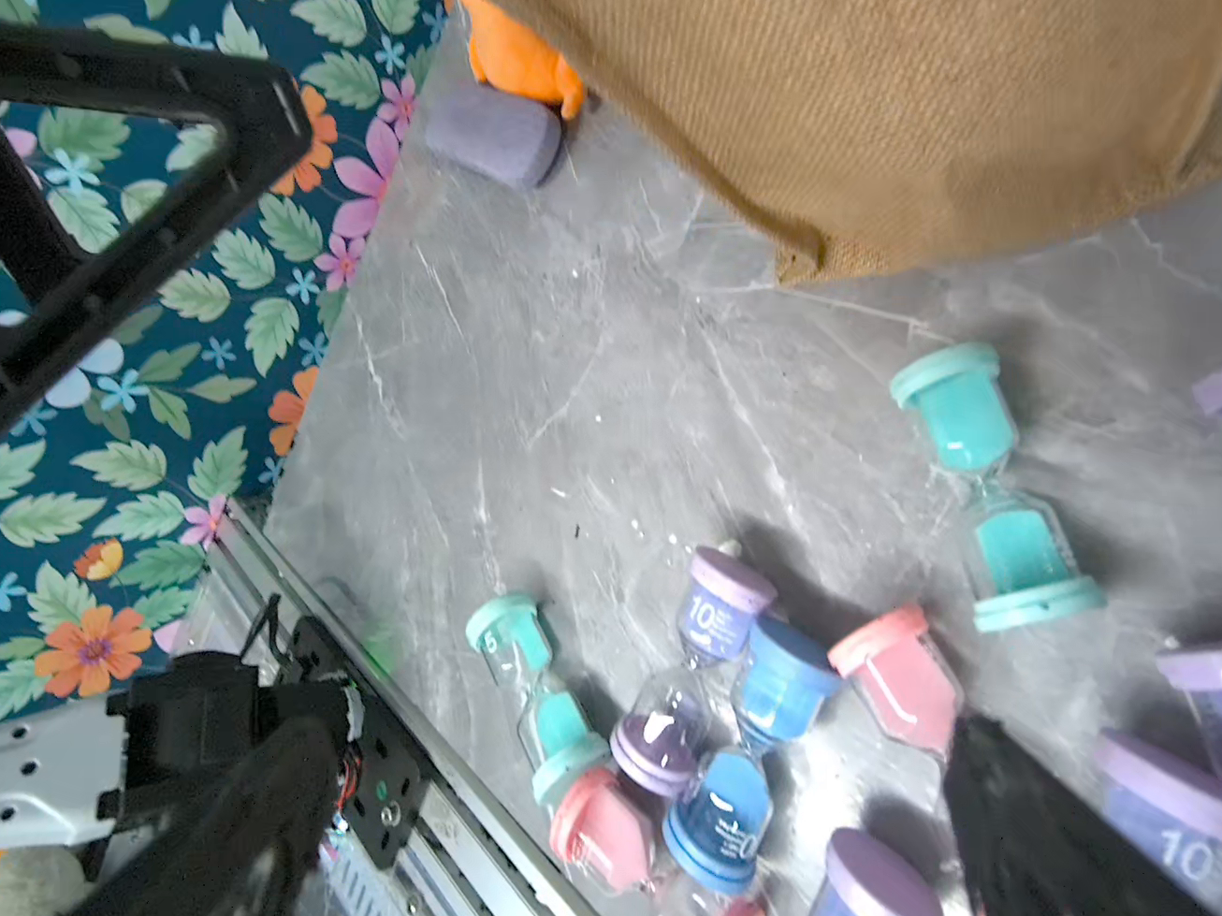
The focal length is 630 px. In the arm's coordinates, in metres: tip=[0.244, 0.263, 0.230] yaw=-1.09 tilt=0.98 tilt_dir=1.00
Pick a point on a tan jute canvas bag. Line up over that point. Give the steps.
Tan jute canvas bag: pixel (920, 45)
Spot straight below the gripper: (920, 686)
Error right in the image ≈ 0.049 m
Error up in the image ≈ 0.170 m
Image right, in the arm's axes = (cos(yaw), sin(yaw)) = (cos(-1.09), sin(-1.09)) = (0.462, -0.887)
Image up, in the arm's axes = (-sin(yaw), cos(yaw)) = (0.887, 0.462)
Move = error right · image right + error up · image up = 0.049 · (0.462, -0.887) + 0.170 · (0.887, 0.462) = (0.173, 0.035) m
New position = tip + move = (0.244, 0.263) + (0.173, 0.035) = (0.417, 0.298) m
Length of the move = √(0.173² + 0.035²) = 0.177 m
Lined up before the move (within 0.02 m)? 0.177 ≥ 0.02, so no
